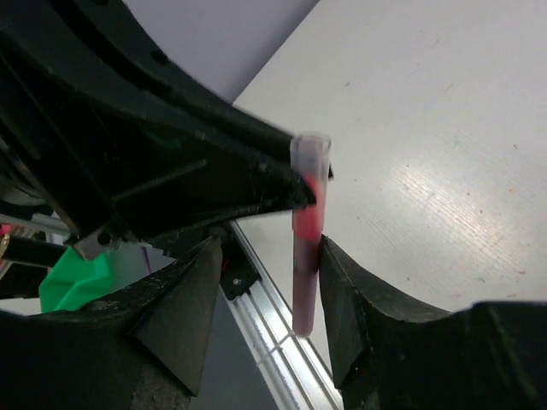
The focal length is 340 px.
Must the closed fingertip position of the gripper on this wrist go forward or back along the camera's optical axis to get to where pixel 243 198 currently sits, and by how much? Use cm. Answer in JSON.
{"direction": "back", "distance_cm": 2.5}

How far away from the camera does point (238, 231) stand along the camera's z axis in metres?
0.61

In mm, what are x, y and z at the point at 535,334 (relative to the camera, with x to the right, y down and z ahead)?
(25, 13, 33)

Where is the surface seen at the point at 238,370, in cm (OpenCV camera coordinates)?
(-6.5, 25.7, 51.4)

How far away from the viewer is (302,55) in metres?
0.66

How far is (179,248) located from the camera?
1.637 ft

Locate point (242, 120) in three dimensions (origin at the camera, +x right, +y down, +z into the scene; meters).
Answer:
(-0.014, -0.031, 0.124)

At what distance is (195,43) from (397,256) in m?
0.54

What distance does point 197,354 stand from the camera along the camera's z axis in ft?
0.36

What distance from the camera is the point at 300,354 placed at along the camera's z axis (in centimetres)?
46.4

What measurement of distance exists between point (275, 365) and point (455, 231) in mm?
304

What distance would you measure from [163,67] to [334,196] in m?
0.41

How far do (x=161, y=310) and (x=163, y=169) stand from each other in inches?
2.80

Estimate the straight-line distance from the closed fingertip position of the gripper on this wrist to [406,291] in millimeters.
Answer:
322

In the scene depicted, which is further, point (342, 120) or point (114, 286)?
point (114, 286)

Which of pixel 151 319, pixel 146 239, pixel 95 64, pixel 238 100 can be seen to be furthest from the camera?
pixel 238 100

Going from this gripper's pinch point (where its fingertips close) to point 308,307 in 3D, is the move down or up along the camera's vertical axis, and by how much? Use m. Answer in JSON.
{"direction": "down", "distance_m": 0.030}

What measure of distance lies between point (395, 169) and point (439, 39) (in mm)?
214

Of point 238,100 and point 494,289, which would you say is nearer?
point 494,289

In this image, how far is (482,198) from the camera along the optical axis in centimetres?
39.7

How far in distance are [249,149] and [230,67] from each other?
66.1cm

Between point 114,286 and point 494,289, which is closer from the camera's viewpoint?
point 494,289

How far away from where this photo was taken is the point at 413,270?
0.42 metres

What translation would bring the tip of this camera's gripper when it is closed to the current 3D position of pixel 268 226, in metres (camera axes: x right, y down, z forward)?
(-0.015, 0.021, 0.424)

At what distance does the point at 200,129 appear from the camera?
4.61 inches

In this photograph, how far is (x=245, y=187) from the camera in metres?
0.12

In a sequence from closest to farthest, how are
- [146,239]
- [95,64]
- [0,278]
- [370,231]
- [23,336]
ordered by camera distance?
[23,336] → [95,64] → [146,239] → [370,231] → [0,278]
